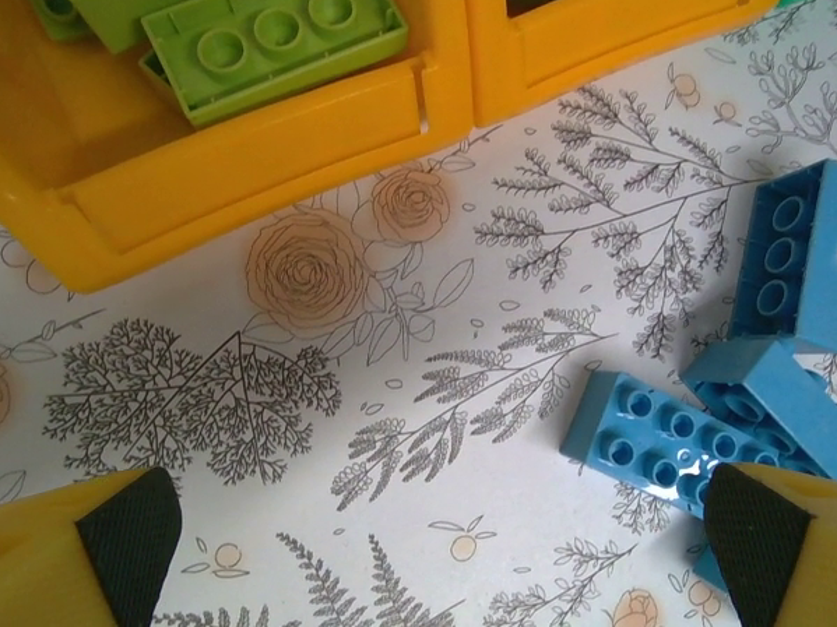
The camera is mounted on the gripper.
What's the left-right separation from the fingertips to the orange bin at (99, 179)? Just about 81 mm to the left.
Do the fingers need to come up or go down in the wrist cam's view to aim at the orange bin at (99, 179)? Shift up.
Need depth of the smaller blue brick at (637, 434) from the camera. Its depth is about 172 mm.
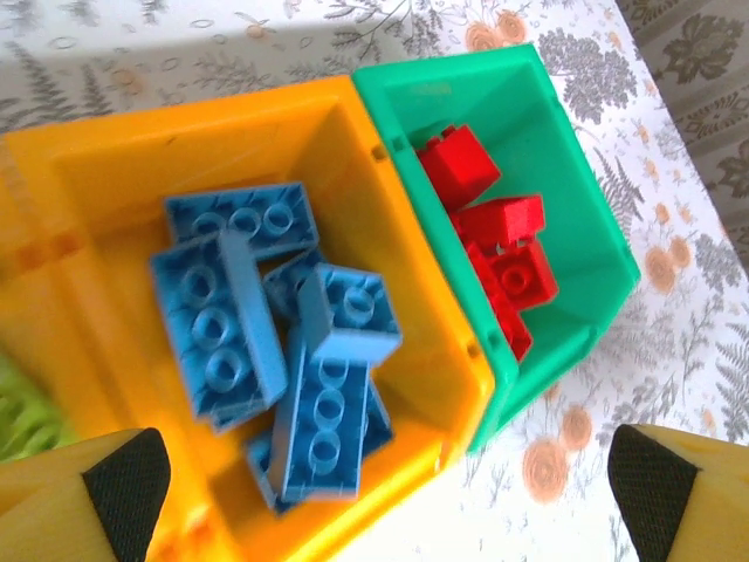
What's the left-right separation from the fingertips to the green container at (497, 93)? Just about 64 mm to the right.
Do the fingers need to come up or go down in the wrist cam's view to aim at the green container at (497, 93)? Shift up.
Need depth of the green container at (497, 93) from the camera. Its depth is about 253 mm.
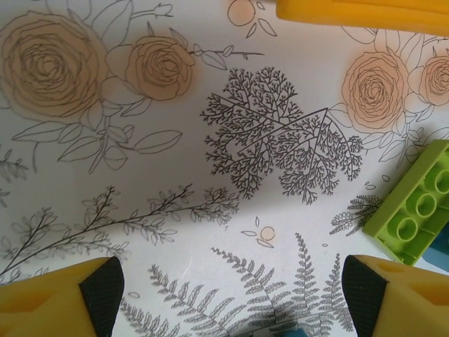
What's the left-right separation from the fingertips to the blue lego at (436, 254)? Just about 110 mm to the right.
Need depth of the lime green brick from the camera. Its depth is about 143 mm.
